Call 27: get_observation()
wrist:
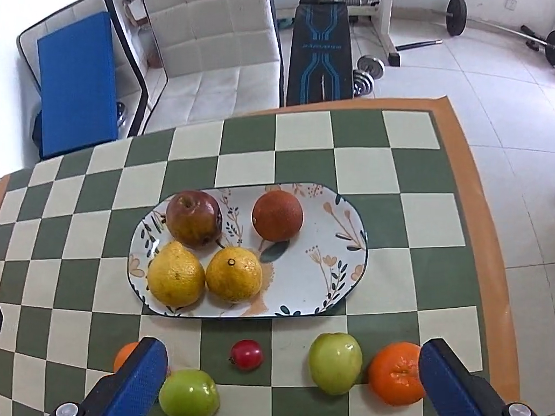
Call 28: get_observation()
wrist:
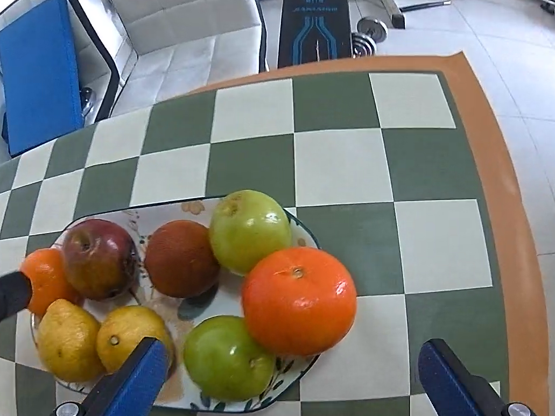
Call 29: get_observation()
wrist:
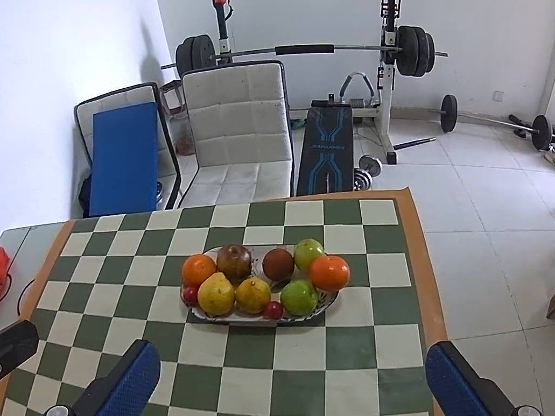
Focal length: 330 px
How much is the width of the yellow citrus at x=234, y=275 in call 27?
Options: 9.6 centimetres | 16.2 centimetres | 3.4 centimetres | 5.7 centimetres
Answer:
5.7 centimetres
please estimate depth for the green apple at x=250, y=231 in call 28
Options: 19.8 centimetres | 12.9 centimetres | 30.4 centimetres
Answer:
19.8 centimetres
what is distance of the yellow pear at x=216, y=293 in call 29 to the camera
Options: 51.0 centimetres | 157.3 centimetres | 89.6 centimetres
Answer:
51.0 centimetres
